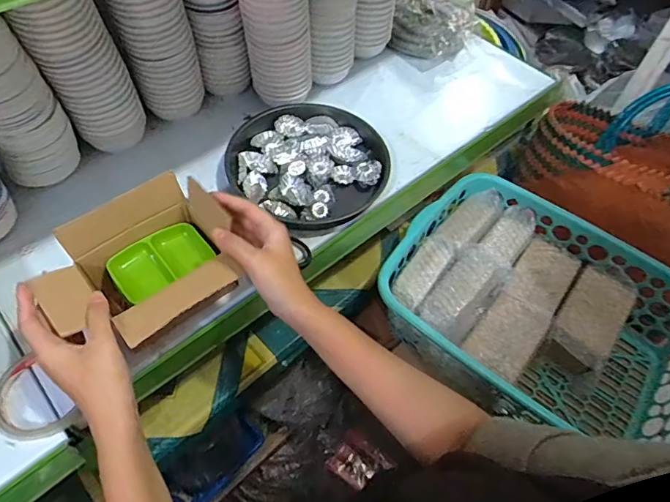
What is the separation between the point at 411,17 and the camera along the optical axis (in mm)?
811

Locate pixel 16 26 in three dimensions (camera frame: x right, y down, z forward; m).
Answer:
(-0.330, -0.233, 0.485)

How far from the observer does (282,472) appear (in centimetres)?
111.2

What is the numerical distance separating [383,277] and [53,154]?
0.458m

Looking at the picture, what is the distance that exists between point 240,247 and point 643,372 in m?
0.685

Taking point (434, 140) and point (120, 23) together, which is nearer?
point (120, 23)

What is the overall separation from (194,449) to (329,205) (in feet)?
1.646

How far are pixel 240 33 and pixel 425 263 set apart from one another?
42.4 cm

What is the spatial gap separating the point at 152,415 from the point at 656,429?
0.695 meters

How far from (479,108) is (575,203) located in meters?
0.232

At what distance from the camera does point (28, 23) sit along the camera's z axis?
486 millimetres

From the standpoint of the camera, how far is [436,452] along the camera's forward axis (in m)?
0.443

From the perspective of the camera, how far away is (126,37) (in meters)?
0.582

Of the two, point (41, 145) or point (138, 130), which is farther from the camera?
point (138, 130)

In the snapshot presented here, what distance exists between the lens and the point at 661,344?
0.755 meters

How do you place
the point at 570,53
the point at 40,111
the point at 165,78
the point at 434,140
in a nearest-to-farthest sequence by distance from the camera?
the point at 40,111 → the point at 165,78 → the point at 434,140 → the point at 570,53

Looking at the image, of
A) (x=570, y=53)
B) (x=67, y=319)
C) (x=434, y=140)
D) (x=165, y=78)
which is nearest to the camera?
(x=67, y=319)

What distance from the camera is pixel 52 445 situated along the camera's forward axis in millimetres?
446

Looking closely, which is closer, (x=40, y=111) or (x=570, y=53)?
(x=40, y=111)

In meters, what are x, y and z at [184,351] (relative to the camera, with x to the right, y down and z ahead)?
(-0.156, 0.104, 0.485)

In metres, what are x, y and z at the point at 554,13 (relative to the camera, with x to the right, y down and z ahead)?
(1.030, -1.114, 2.196)

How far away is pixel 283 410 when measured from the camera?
0.905 m

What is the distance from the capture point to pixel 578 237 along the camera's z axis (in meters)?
0.747
